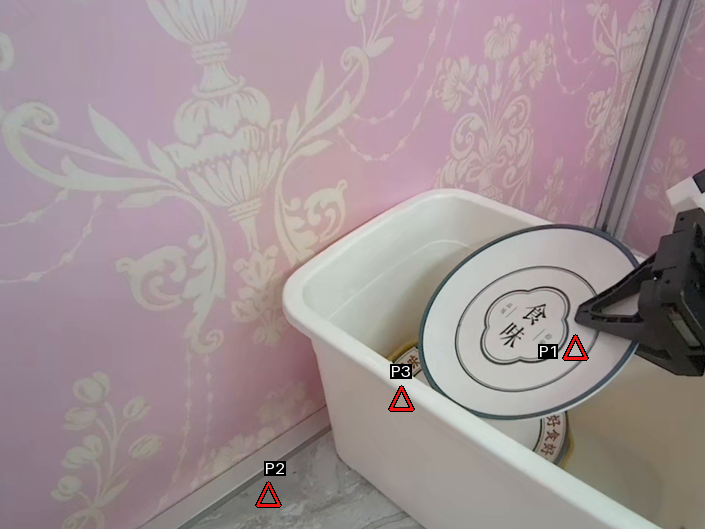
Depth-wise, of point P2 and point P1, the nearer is point P1.
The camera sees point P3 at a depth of 0.325 m.
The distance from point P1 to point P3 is 0.130 m.
